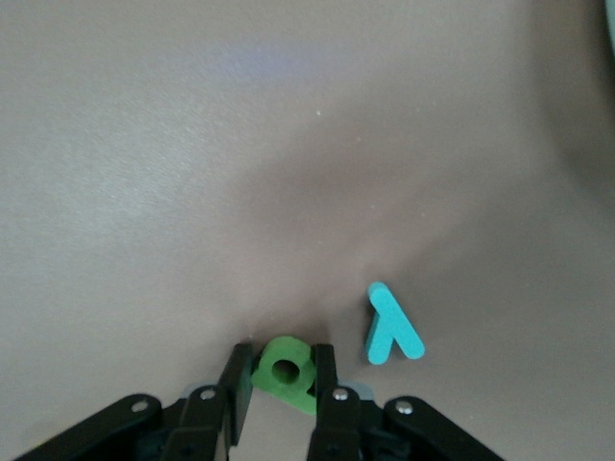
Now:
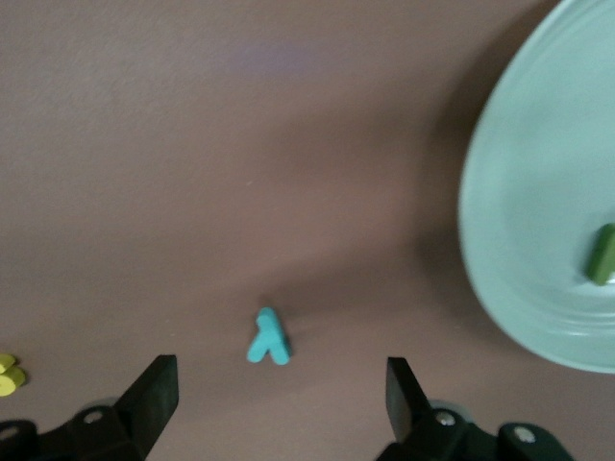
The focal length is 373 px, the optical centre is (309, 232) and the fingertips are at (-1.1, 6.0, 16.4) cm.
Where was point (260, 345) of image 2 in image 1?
[382, 335]
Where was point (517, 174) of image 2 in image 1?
out of view
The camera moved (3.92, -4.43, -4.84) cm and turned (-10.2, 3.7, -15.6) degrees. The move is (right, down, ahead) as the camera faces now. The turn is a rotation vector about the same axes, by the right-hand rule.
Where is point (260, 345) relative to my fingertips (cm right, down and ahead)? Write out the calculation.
Same point in image 1: (382, 335)
Lens distortion: small
With the camera's turn undone = (382, 335) rotated by (10.2, -3.7, 15.6) degrees = (335, 278)
Parallax in x = 335 − 260 = 75 px
Pixels from centre = 335 − 309 = 26 px
Depth = (focal length × move right − pixels from centre × move ahead) ÷ parallax = (373 × 3.92 − 26 × (-4.84)) ÷ 75 = (1462.16 − (-125.84)) ÷ 75 = 1588 ÷ 75 = 21.2 cm
Right of the camera = (x − centre x) × depth ÷ focal length = (260 − 309) × 21.2 ÷ 373 = -2.8 cm
Down from the camera = (y − centre y) × depth ÷ focal length = (345 − 232) × 21.2 ÷ 373 = 6.4 cm
From the fingertips = (right, down, depth) − fingertips = (-2.8, 6.4, 21.2) − (-1.1, 6.0, 16.4) = (-1.7, 0.4, 4.8) cm
Is that point where the fingertips would close? no
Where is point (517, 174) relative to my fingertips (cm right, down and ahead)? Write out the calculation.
Same point in image 1: out of view, so can't triangulate
Depth ≈ 17.4 cm
Right of the camera = (x − centre x) × depth ÷ focal length = (517 − 309) × 17.4 ÷ 373 = 9.7 cm
Down from the camera = (y − centre y) × depth ÷ focal length = (174 − 232) × 17.4 ÷ 373 = -2.7 cm
From the fingertips = (right, down, depth) − fingertips = (9.7, -2.7, 17.4) − (-1.1, 6.0, 16.4) = (10.8, -8.7, 1.0) cm
Is that point where the fingertips would close? no
